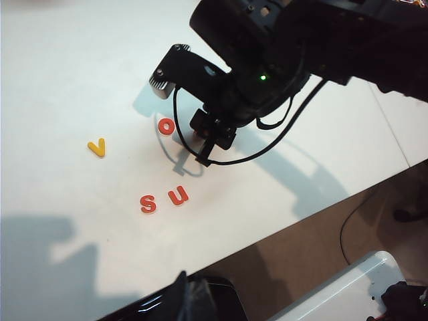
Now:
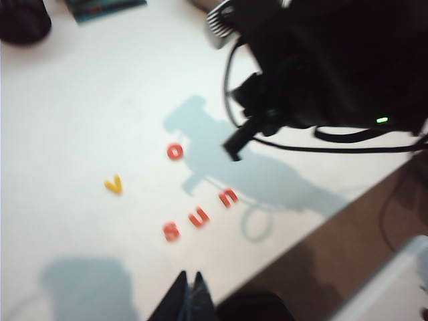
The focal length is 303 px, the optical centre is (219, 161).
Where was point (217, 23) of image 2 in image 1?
moved
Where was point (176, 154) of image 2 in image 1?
[167, 129]
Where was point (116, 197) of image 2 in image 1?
[98, 161]
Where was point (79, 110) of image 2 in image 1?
[74, 63]
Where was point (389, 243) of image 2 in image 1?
[345, 254]
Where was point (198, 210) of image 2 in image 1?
[179, 189]
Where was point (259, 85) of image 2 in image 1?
moved
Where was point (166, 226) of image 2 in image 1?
[145, 198]
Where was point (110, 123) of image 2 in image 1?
[105, 83]
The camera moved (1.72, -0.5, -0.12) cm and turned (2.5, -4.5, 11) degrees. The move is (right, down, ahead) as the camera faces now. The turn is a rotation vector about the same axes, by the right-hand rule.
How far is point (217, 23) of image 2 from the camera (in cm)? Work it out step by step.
Match in image 1: it moved, so can't triangulate
Estimated depth ~ 27.8 cm
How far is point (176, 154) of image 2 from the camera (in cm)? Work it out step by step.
Match in image 1: (167, 129)
Lens distortion: small
Without the rotation = (167, 129) rotated by (-2.5, 4.5, -11) degrees = (187, 151)
Disparity in x = 187 - 176 = 11 px
Pixels from centre = 187 - 219 = -32 px
Depth = (focal length * move right - pixels from centre * move ahead) / disparity = (303 * 1.72 - (-32) * (-0.12)) / 11 = (521.16 - 3.84) / 11 = 517.32 / 11 = 47.0 cm
